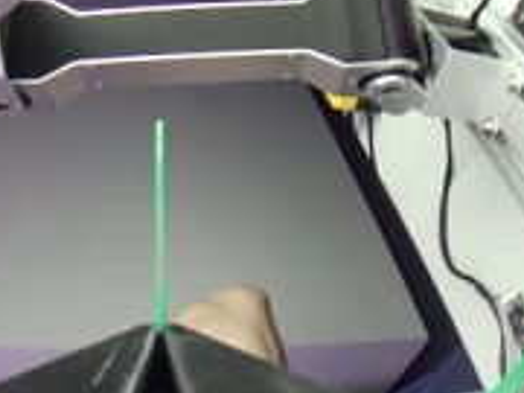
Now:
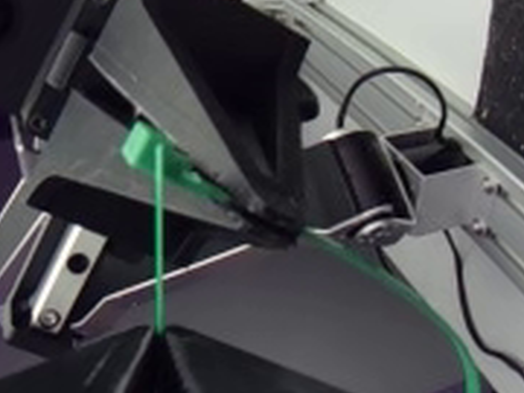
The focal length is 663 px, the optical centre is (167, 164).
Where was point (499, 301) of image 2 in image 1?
[482, 224]
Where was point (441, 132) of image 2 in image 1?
[474, 21]
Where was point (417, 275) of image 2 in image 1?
[398, 178]
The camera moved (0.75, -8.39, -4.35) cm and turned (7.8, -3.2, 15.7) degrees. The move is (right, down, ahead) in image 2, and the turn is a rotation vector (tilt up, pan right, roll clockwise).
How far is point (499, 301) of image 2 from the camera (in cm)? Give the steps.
Same point in image 1: (482, 224)
Lens distortion: too large to triangulate
Depth ~ 52.2 cm
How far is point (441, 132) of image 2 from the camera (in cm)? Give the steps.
Same point in image 1: (474, 21)
Lens distortion: too large to triangulate
Depth ~ 49.9 cm
